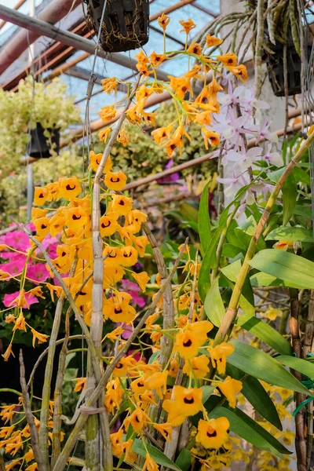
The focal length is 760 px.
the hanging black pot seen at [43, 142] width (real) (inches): 5
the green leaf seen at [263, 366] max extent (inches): 5
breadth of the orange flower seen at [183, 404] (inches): 2
